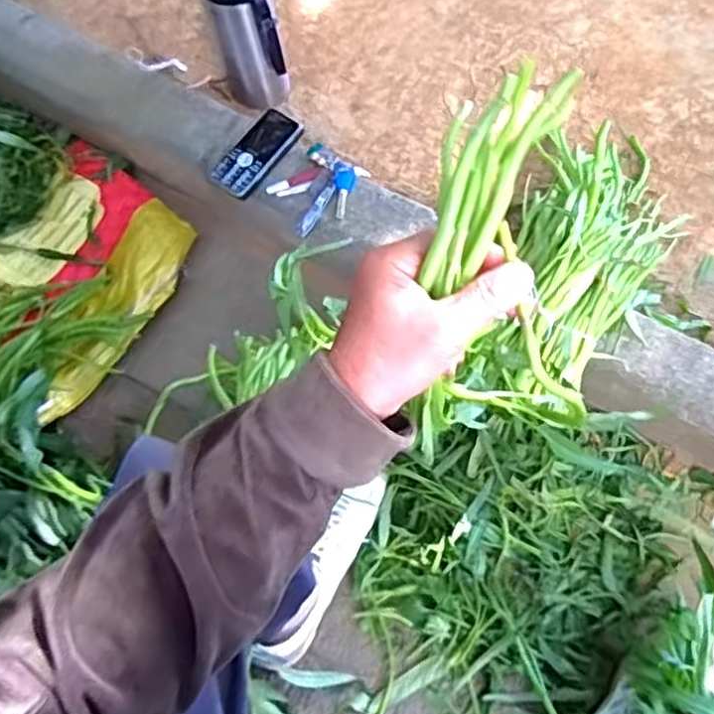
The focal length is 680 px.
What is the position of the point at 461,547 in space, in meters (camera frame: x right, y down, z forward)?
(0.124, 0.215, 0.796)

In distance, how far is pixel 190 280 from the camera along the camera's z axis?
96.6 centimetres

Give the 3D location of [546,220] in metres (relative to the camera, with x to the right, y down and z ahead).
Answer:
(0.222, -0.159, 0.753)

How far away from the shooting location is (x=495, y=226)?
324 millimetres

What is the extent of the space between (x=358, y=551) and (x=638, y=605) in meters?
0.335

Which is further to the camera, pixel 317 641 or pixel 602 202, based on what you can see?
pixel 317 641

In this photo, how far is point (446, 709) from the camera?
803 millimetres

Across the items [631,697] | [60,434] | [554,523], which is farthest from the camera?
[60,434]

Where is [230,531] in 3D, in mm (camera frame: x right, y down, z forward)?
(-56, 79, 341)

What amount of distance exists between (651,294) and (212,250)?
598 millimetres

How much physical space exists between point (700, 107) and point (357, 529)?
0.755 meters

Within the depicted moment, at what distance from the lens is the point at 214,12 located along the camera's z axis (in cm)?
83.0

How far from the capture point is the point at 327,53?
0.991 m

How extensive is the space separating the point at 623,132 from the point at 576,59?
15.4 centimetres

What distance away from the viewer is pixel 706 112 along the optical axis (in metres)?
0.899

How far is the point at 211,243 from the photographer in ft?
3.186

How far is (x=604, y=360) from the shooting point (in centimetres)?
75.0

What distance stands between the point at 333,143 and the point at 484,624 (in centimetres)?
65.0

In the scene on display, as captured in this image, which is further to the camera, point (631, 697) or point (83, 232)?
point (83, 232)

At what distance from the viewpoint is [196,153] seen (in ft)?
2.832

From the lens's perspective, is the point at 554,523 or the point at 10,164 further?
the point at 10,164

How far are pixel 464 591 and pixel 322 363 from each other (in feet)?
1.877

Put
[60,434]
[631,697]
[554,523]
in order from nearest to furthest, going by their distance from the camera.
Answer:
[631,697], [554,523], [60,434]
